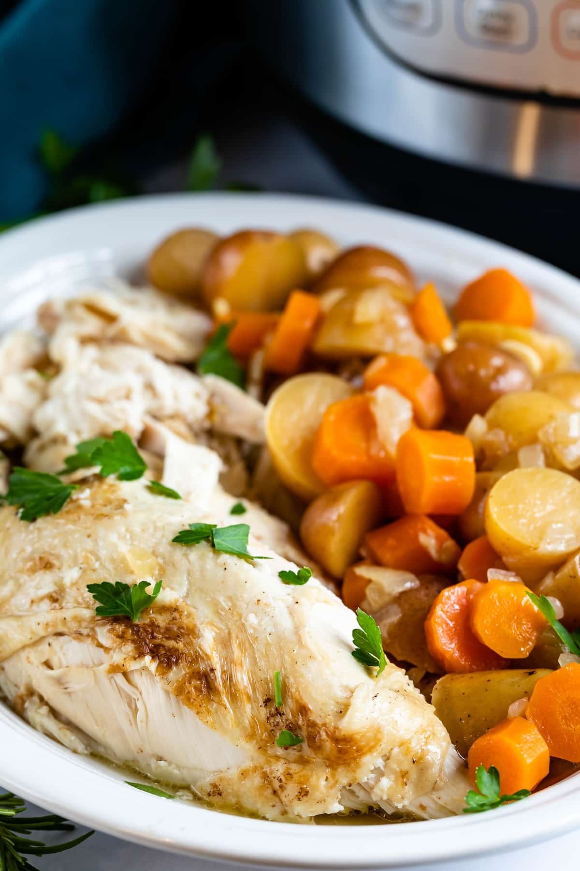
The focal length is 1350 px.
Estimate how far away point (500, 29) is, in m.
0.498
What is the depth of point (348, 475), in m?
0.427
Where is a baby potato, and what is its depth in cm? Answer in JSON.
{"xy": [300, 427], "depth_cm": 44.5}
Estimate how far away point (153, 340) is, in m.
0.487
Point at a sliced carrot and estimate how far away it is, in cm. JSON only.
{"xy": [351, 444], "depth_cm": 42.7}
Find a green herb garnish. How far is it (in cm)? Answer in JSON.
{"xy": [219, 538], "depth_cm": 37.5}
